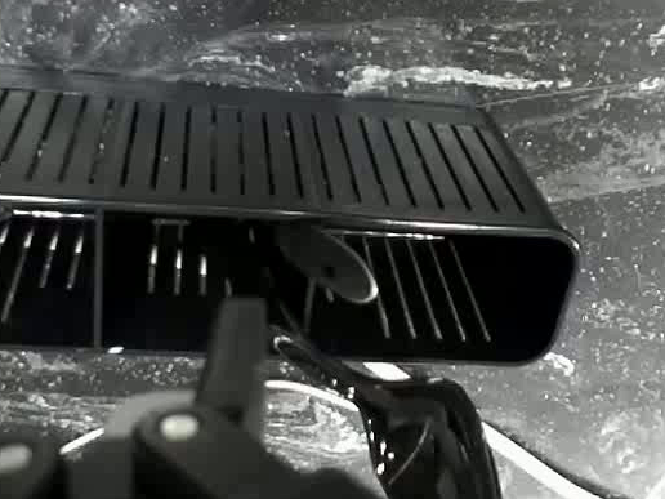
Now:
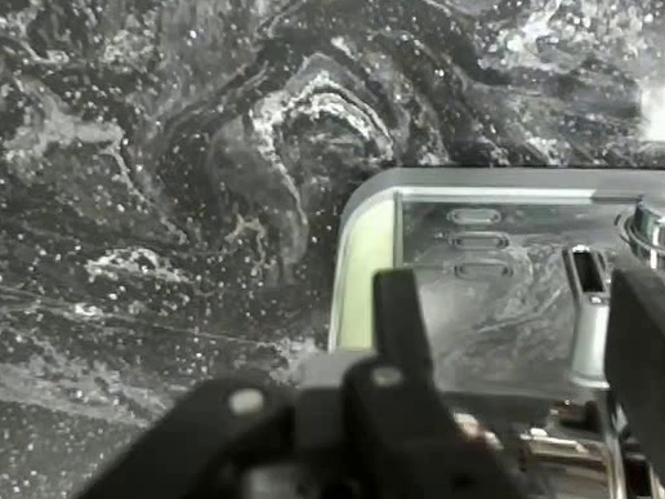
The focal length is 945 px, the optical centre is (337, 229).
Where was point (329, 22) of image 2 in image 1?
out of view
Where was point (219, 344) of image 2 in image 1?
out of view
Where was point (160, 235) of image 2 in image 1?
out of view
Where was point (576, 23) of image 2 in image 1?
out of view
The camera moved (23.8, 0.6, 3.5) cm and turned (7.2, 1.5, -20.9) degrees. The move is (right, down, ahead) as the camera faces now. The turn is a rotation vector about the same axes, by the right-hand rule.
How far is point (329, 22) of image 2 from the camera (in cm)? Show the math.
Match in image 1: out of view, so can't triangulate
Depth ~ 33.6 cm
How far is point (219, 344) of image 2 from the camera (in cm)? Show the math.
Match in image 1: out of view, so can't triangulate
Depth ~ 39.7 cm
